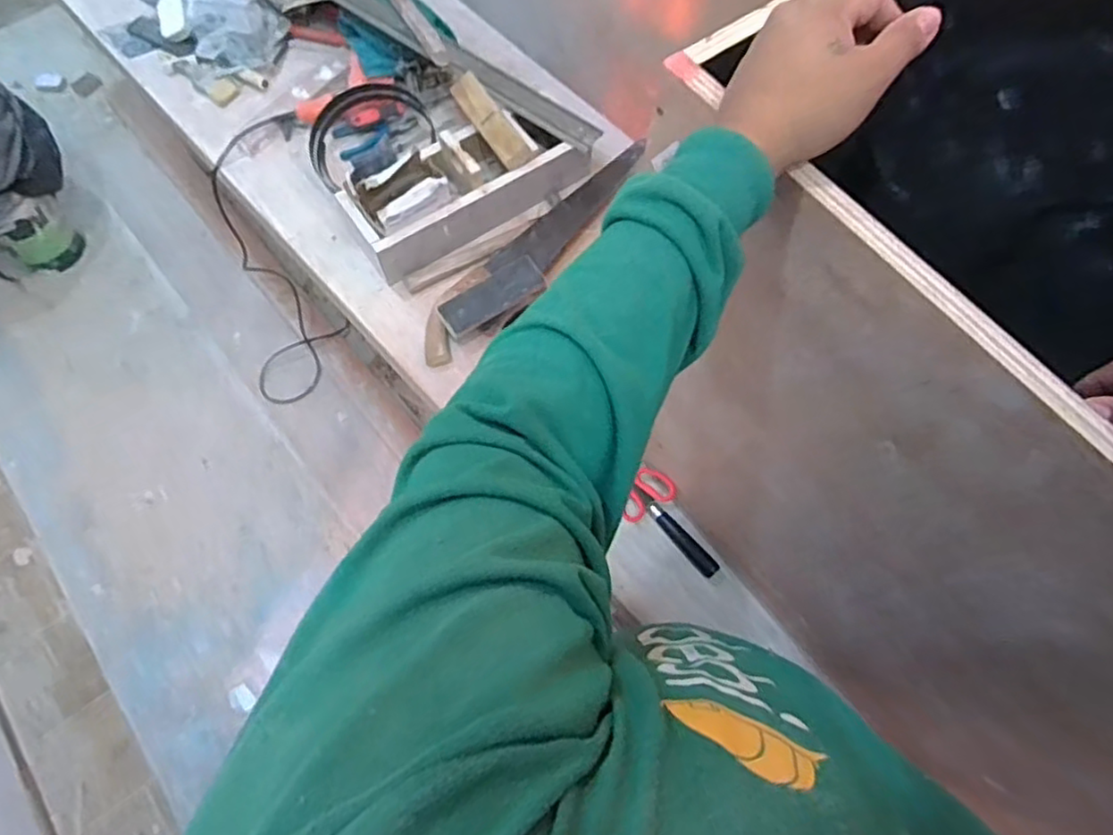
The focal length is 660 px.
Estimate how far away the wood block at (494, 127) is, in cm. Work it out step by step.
Endpoints: (458, 77), (526, 163)
True size ~ 18.1 cm
Size in pixels = sqrt((526 - 458)**2 + (163 - 77)**2) = 110 px
Distance = focal length * true size / size in pixels = 660 * 18.1 / 110 = 108.6 cm
